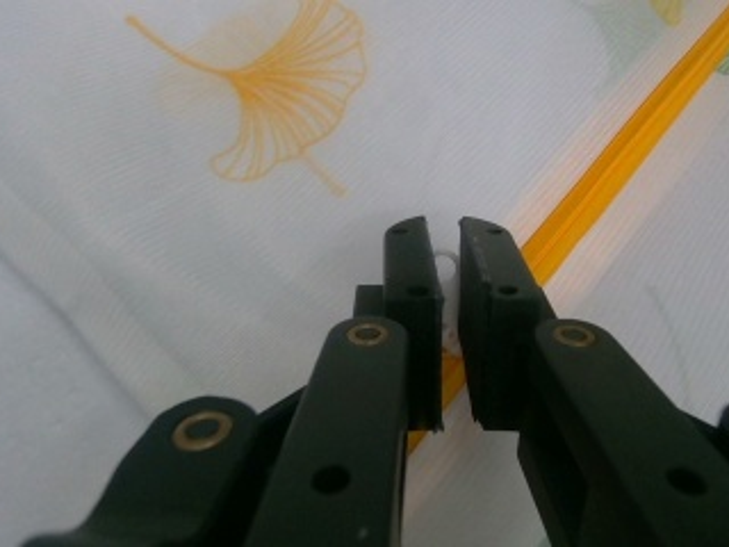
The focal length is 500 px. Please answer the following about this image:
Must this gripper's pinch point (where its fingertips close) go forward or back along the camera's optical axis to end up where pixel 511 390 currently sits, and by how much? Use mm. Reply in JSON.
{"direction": "back", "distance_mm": 28}

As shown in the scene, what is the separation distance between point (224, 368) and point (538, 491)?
81mm

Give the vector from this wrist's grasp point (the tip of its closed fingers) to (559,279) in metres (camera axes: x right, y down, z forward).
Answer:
(0.033, 0.000, 0.020)

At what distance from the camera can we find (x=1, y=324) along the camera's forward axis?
0.129 m

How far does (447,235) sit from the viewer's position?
0.125 m

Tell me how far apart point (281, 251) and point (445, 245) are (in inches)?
1.70

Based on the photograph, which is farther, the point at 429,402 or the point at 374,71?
the point at 374,71

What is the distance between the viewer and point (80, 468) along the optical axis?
0.394 feet

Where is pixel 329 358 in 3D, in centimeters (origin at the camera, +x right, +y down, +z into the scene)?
(-0.5, 1.2, 7.0)

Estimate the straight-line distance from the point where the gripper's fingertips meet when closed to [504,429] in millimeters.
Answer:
36

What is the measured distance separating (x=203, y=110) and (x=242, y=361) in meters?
0.068

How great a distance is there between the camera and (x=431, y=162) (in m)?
0.137

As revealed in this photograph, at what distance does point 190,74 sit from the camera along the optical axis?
0.458 ft

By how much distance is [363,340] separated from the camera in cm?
7.4

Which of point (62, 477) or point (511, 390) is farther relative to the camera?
point (62, 477)

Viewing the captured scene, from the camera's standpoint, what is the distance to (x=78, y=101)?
0.138 meters

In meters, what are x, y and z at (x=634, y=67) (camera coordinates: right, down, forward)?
(0.077, -0.059, 0.135)

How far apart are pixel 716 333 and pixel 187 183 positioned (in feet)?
0.475

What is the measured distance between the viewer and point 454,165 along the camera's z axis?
0.449 feet

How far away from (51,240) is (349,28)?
9.6 centimetres

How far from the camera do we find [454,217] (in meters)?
0.132

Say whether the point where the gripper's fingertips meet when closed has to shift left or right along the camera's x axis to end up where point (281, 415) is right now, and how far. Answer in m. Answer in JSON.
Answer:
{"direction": "left", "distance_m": 0.032}

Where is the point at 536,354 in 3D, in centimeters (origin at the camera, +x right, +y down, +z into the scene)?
(2.5, 1.2, 7.1)

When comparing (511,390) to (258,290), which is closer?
(511,390)

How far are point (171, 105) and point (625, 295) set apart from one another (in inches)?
5.23
